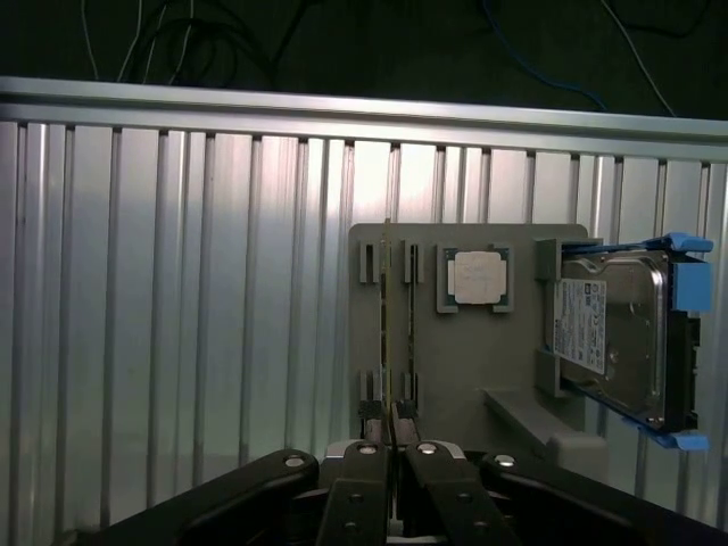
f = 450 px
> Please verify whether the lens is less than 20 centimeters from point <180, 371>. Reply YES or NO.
NO
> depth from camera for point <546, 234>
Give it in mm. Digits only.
386
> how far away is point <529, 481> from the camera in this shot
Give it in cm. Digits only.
9.4
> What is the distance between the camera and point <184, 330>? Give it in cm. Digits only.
38.7
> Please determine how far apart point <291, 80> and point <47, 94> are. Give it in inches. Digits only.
35.9
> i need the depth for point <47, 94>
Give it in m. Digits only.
0.376
